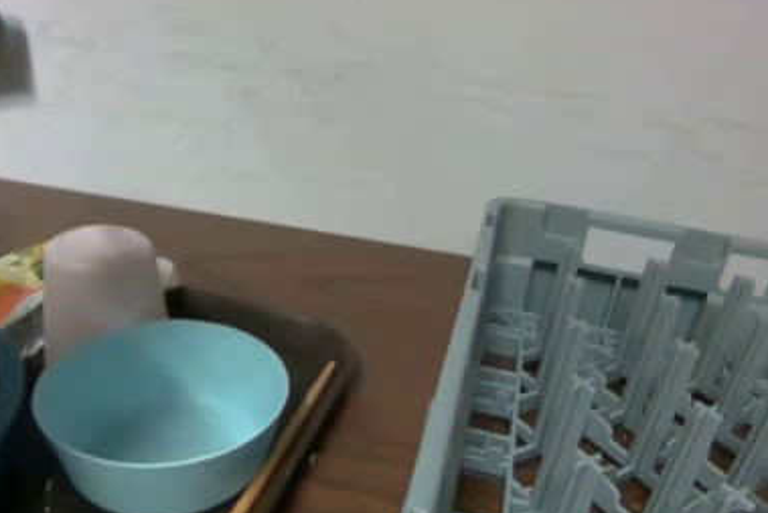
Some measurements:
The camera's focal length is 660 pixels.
width check, the small bowl at pixel (161, 398) vs 8.2 inches: is it wider
=> no
Tell me the distance from the viewpoint to the small bowl at pixel (161, 398). Round it. Tell me briefly.
=> The distance between the lens and the small bowl at pixel (161, 398) is 15 inches.
